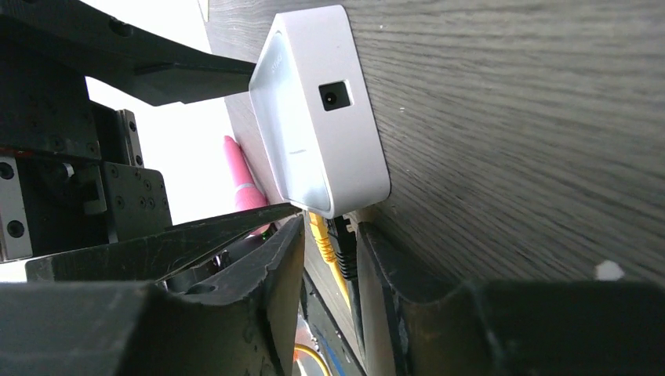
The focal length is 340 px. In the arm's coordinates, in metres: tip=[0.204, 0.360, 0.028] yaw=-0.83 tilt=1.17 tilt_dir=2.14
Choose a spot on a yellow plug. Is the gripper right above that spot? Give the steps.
Yellow plug: pixel (320, 235)
Where the gripper would land: (334, 225)
Error right in the picture ≈ -0.015 m
Error up in the picture ≈ -0.022 m
Picture right, in the arm's axes = (cos(yaw), sin(yaw)) = (cos(-0.83), sin(-0.83)) = (0.675, -0.738)
Picture up, in the arm's axes = (-sin(yaw), cos(yaw)) = (0.738, 0.675)
Move = error right · picture right + error up · picture up = -0.015 · (0.675, -0.738) + (-0.022) · (0.738, 0.675) = (-0.026, -0.004) m
New position = tip + move = (0.204, 0.360) + (-0.026, -0.004) = (0.178, 0.356) m
Length of the move = √((-0.026)² + (-0.004)²) = 0.026 m
Lined up (within 0.02 m)? 0.026 ≥ 0.02, so no
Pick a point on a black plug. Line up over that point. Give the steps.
Black plug: pixel (343, 247)
Where the gripper would land: (334, 225)
Error right in the picture ≈ 0.005 m
Error up in the picture ≈ -0.011 m
Picture right, in the arm's axes = (cos(yaw), sin(yaw)) = (cos(-0.83), sin(-0.83)) = (0.675, -0.738)
Picture up, in the arm's axes = (-sin(yaw), cos(yaw)) = (0.738, 0.675)
Move = error right · picture right + error up · picture up = 0.005 · (0.675, -0.738) + (-0.011) · (0.738, 0.675) = (-0.005, -0.011) m
New position = tip + move = (0.204, 0.360) + (-0.005, -0.011) = (0.199, 0.349) m
Length of the move = √((-0.005)² + (-0.011)²) = 0.012 m
Lined up to begin with (within 0.02 m)? 0.012 < 0.02, so yes
